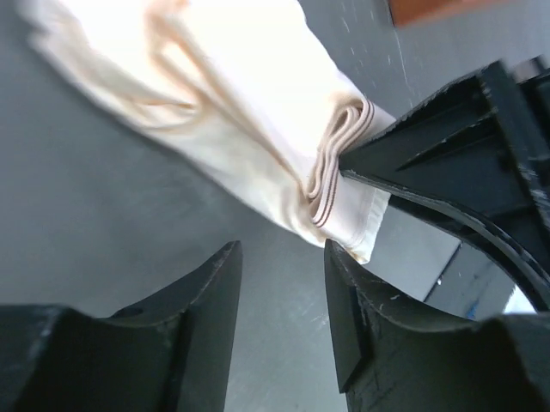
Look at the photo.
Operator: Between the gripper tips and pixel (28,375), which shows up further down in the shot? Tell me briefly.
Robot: Pixel (28,375) is further down in the shot.
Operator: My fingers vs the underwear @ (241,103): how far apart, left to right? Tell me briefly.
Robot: Probably 17 mm left.
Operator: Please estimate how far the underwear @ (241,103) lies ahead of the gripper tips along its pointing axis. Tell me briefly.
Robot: The underwear @ (241,103): 42 mm.
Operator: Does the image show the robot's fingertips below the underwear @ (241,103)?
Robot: Yes.
